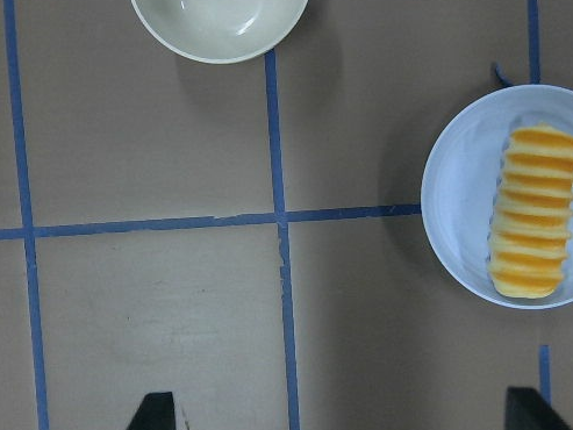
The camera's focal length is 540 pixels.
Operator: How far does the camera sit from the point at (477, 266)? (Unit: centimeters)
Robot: About 49.5 centimetres from the camera.
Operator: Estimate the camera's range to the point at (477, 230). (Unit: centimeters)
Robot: Maybe 49.7 centimetres.
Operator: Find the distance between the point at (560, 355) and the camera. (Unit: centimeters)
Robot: Roughly 50.8 centimetres from the viewpoint.
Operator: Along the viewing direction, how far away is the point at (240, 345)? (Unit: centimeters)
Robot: It's roughly 51.4 centimetres from the lens.
